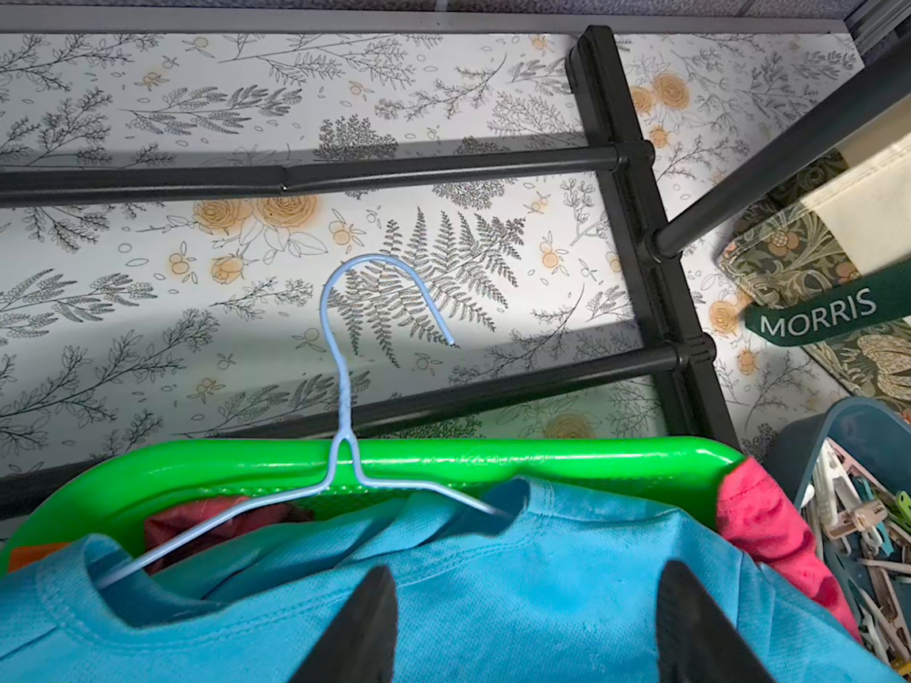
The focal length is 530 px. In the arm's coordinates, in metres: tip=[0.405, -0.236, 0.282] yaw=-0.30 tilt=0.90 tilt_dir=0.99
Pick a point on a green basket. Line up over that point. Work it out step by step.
Green basket: at (409, 462)
Going straight down, the gripper lands at: (400, 544)
Error right in the image ≈ 0.000 m
Error up in the image ≈ 0.034 m
Image right, in the arm's axes = (cos(yaw), sin(yaw)) = (cos(-0.30), sin(-0.30)) = (0.955, -0.296)
Image up, in the arm's axes = (-sin(yaw), cos(yaw)) = (0.296, 0.955)
Move = error right × image right + error up × image up = 0.000 × (0.955, -0.296) + 0.034 × (0.296, 0.955) = (0.010, 0.032) m
Target = tip + move = (0.405, -0.236) + (0.010, 0.032) = (0.415, -0.204) m
Length of the move = √(0.010² + 0.032²) = 0.034 m
Lined up before moving (within 0.02 m)? 0.034 ≥ 0.02, so no
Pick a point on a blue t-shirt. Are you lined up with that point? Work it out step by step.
Blue t-shirt: at (493, 634)
Going straight down, the gripper lands at: (400, 544)
Error right in the image ≈ 0.046 m
Error up in the image ≈ -0.036 m
Image right, in the arm's axes = (cos(yaw), sin(yaw)) = (cos(-0.30), sin(-0.30)) = (0.955, -0.296)
Image up, in the arm's axes = (-sin(yaw), cos(yaw)) = (0.296, 0.955)
Move = error right × image right + error up × image up = 0.046 × (0.955, -0.296) + (-0.036) × (0.296, 0.955) = (0.033, -0.048) m
Target = tip + move = (0.405, -0.236) + (0.033, -0.048) = (0.438, -0.284) m
Length of the move = √(0.033² + (-0.048)²) = 0.058 m
Lined up (within 0.02 m)? 0.058 ≥ 0.02, so no
